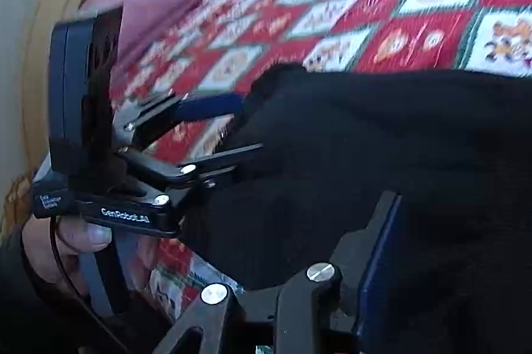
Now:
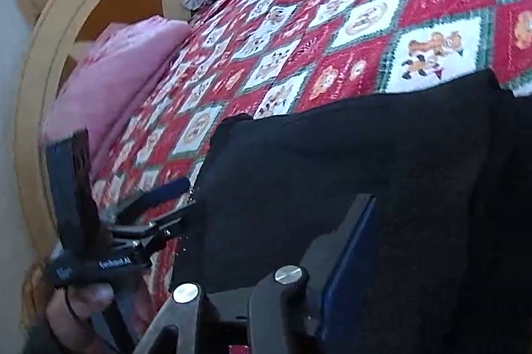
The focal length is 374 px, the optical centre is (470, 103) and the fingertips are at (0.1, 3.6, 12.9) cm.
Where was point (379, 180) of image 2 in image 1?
[468, 165]
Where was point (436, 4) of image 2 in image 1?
out of view
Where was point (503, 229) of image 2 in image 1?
out of view
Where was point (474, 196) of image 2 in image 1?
out of view
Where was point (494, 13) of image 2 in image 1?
out of view
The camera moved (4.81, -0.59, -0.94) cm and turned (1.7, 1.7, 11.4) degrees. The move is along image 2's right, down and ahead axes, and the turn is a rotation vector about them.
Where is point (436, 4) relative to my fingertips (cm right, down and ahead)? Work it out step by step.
Same point in image 1: out of view, so can't triangulate
Depth by eye ≈ 33.8 cm
Right of the camera ≈ -3.2 cm
Down from the camera ≈ -9.2 cm
From the fingertips = (right, down, depth) − fingertips = (-3.2, -9.2, 33.8) − (0.1, 3.6, 12.9) = (-3.3, -12.8, 20.9) cm
Between the fingers? no
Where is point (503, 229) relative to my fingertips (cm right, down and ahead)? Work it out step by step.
Same point in image 1: out of view, so can't triangulate
Depth by eye ≈ 13.4 cm
Right of the camera ≈ 1.2 cm
Down from the camera ≈ 4.7 cm
From the fingertips = (right, down, depth) − fingertips = (1.2, 4.7, 13.4) − (0.1, 3.6, 12.9) = (1.1, 1.1, 0.5) cm
Between the fingers? maybe
